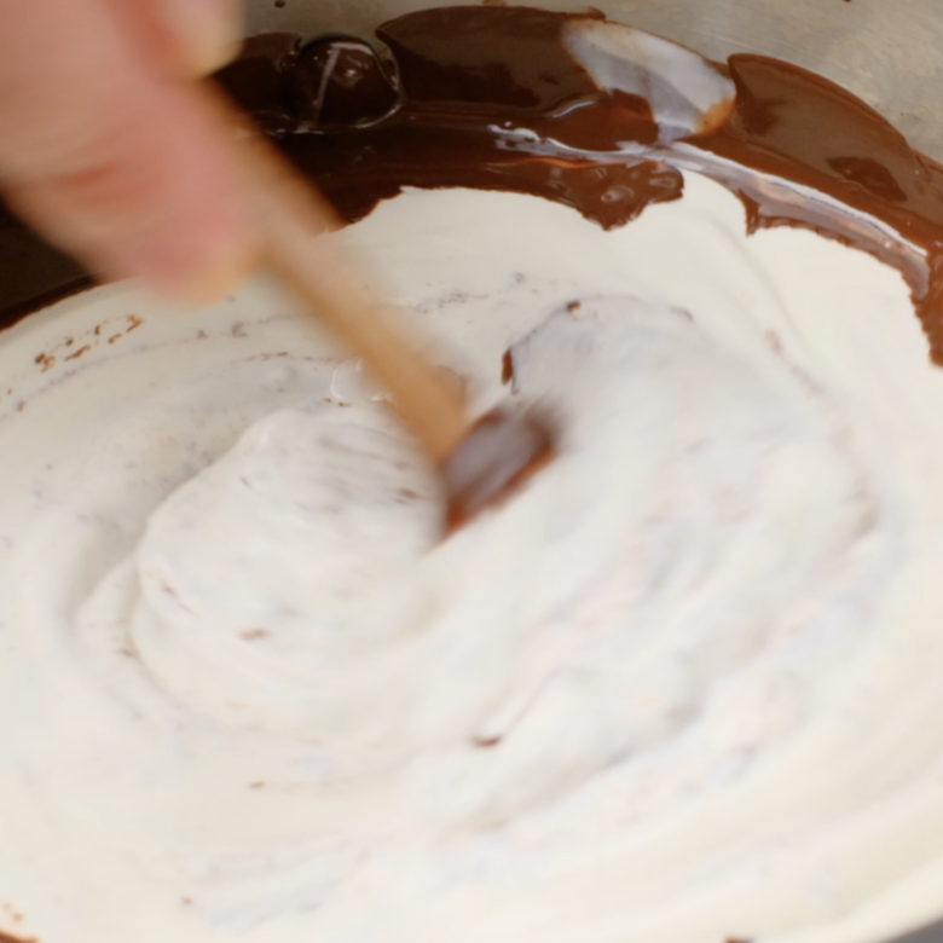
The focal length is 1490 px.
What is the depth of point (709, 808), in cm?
46.5
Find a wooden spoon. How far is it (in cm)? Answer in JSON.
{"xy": [374, 337], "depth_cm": 49.4}
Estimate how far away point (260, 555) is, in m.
0.546
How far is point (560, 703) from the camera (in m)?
0.488
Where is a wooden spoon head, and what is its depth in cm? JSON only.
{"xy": [493, 462], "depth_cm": 52.6}
